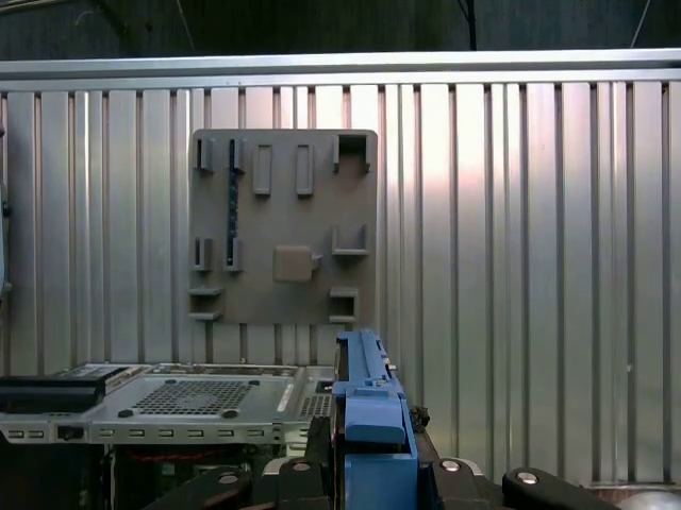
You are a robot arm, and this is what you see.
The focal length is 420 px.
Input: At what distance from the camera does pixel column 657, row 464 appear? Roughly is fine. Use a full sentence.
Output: The z-distance from the camera to pixel column 657, row 464 is 47 centimetres.
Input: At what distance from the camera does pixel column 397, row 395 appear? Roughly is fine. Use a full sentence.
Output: The z-distance from the camera to pixel column 397, row 395 is 15 centimetres.
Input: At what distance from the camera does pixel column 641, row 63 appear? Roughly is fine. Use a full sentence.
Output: The z-distance from the camera to pixel column 641, row 63 is 47 centimetres.
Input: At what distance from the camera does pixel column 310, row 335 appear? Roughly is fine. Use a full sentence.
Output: The z-distance from the camera to pixel column 310, row 335 is 47 centimetres.
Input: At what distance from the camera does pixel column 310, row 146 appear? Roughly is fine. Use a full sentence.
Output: The z-distance from the camera to pixel column 310, row 146 is 45 centimetres.
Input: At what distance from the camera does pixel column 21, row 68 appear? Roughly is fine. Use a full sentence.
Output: The z-distance from the camera to pixel column 21, row 68 is 48 centimetres.
